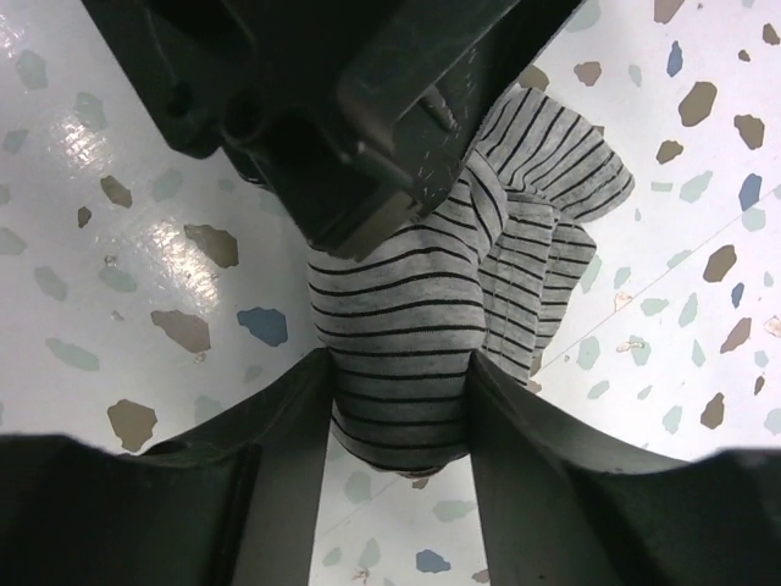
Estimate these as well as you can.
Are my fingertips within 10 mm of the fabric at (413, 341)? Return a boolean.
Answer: False
